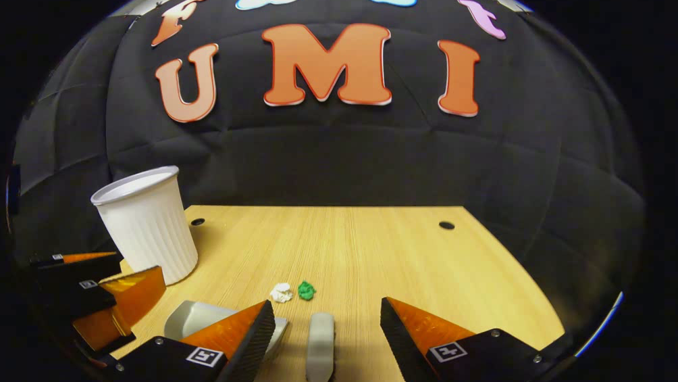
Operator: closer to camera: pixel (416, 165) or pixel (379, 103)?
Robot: Pixel (379, 103) is nearer the lens.
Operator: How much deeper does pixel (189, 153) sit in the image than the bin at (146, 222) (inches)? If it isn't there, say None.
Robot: About 11.3 in.
